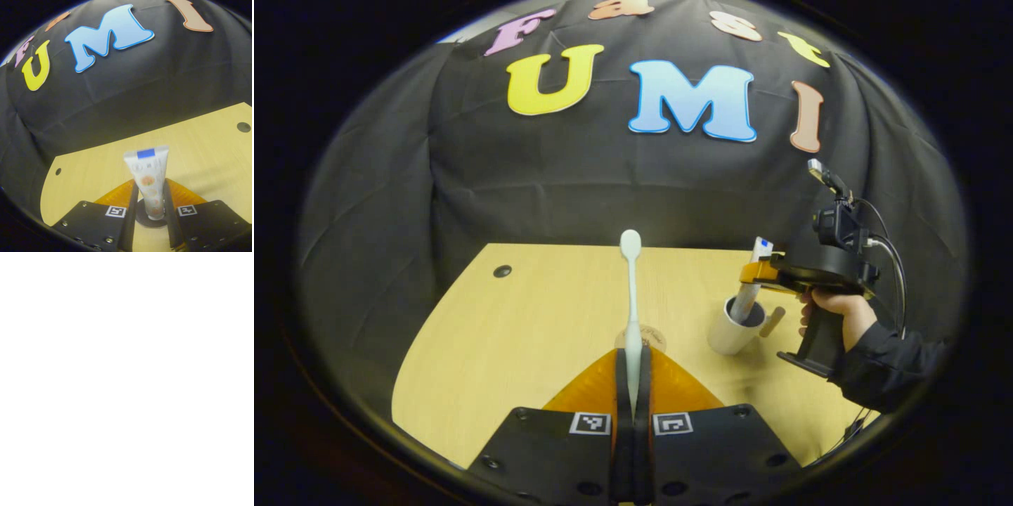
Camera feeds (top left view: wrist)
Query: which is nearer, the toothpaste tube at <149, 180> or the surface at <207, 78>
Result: The toothpaste tube at <149, 180> sits closer.
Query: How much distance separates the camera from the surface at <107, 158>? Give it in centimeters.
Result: 39.3 centimeters.
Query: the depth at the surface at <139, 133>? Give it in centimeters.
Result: It's about 54.5 centimeters away.
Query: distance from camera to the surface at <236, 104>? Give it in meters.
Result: The depth is 0.355 meters.
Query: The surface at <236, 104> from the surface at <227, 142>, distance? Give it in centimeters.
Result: My estimate is 31.8 centimeters.
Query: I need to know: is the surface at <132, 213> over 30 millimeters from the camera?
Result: Yes.
